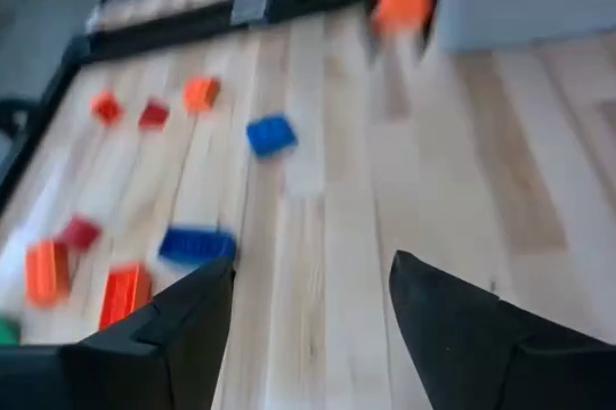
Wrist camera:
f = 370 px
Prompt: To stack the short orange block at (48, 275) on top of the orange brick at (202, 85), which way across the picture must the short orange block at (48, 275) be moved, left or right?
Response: Right

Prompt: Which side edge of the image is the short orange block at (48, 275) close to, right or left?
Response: Left

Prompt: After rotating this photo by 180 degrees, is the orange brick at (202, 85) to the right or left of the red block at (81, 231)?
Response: Left

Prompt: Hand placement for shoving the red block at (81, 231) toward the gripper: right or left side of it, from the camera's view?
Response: Left

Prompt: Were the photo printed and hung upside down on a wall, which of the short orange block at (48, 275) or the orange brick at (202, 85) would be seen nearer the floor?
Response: The orange brick

